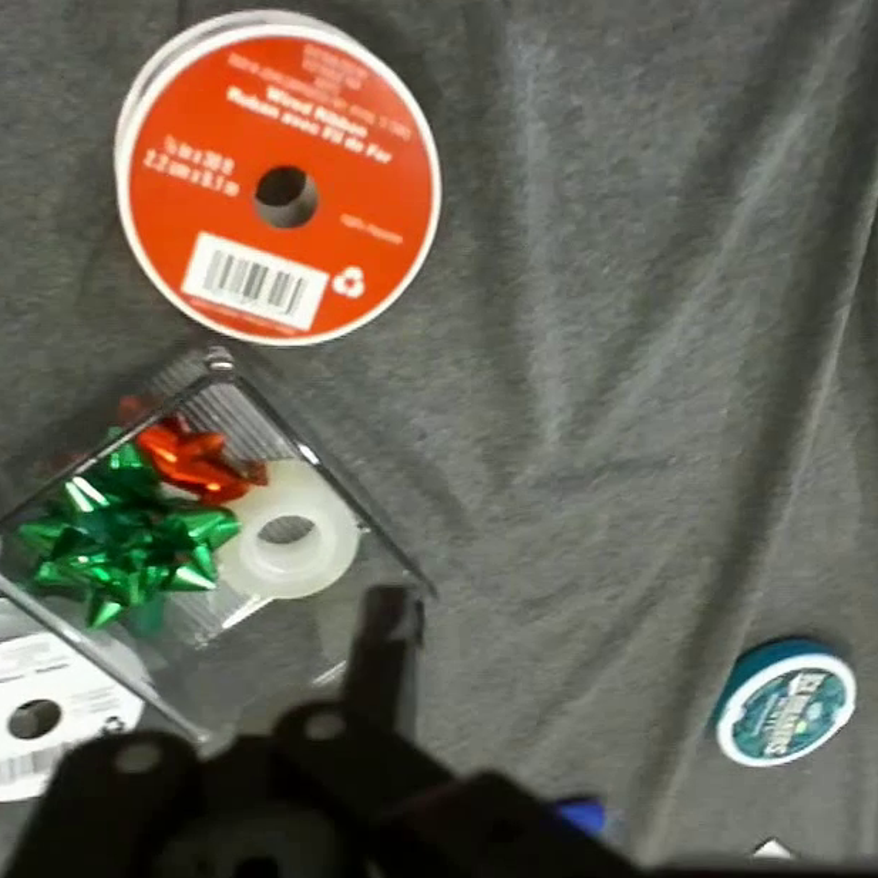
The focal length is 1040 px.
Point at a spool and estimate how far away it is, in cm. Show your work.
Location: (272, 144)
Opposite edges: (115, 177), (439, 177)
Size in pixels = 439 - 115 = 324 px
True size: about 9.6 cm
Depth = focal length * true size / size in pixels = 1040 * 9.6 / 324 = 30.8 cm
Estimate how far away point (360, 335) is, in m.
0.375
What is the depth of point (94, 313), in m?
0.347
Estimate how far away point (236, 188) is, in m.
0.316
